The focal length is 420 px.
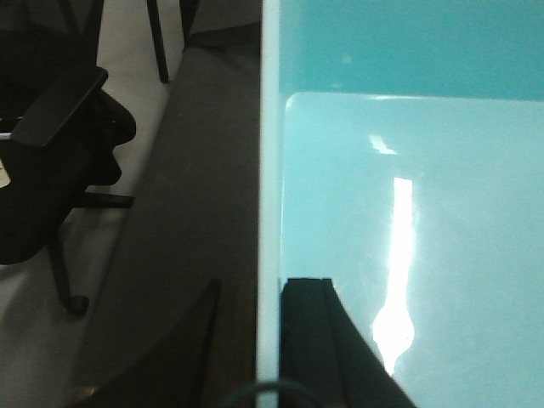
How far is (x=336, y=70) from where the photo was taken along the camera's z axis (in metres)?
0.210

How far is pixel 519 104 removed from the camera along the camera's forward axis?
8.71 inches

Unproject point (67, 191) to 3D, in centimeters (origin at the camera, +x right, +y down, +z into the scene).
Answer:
(-46.8, 1.4, 103.1)

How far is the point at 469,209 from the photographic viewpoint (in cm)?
20.1

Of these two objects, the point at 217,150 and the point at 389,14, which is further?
the point at 217,150

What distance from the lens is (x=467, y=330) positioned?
17.7 cm

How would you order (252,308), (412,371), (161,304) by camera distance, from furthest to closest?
(161,304) > (412,371) > (252,308)

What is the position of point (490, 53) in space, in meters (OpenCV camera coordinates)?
(0.108, -0.063, 0.203)

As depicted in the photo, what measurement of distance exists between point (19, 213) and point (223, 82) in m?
0.565

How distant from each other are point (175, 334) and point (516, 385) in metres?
0.154

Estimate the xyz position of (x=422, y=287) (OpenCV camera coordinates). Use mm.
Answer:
(69, 44, 184)

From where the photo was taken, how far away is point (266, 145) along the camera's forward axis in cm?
10.2

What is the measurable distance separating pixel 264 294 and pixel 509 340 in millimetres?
141

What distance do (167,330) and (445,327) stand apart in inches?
14.89

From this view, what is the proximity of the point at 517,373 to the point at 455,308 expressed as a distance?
3.3 centimetres

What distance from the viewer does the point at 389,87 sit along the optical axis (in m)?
0.218

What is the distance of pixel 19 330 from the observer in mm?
1271

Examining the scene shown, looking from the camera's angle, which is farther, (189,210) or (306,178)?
(189,210)

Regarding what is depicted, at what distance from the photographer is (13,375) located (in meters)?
1.191

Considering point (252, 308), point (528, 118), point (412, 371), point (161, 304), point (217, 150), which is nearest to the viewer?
point (252, 308)

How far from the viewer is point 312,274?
184 millimetres

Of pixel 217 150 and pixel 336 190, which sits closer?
pixel 336 190

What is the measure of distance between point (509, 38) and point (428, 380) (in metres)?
0.156
